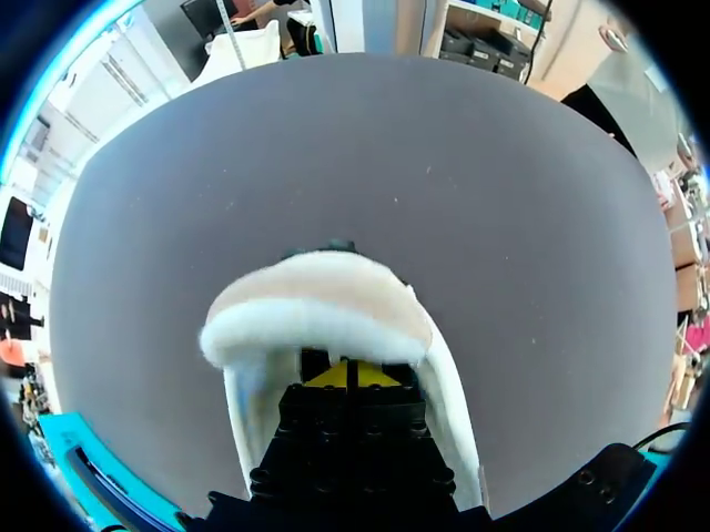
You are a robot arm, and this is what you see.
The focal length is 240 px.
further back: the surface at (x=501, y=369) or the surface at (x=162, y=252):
surface at (x=162, y=252)
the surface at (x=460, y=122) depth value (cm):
18.5
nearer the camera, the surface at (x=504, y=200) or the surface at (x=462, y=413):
surface at (x=462, y=413)
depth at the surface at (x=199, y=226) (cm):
17.6
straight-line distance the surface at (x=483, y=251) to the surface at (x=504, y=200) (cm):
5.6
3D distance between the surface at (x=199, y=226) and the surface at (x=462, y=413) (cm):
22.8
